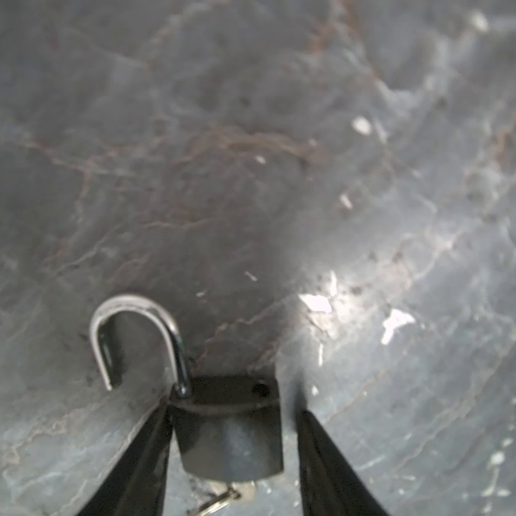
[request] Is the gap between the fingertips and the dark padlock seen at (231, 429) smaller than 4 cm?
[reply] Yes.
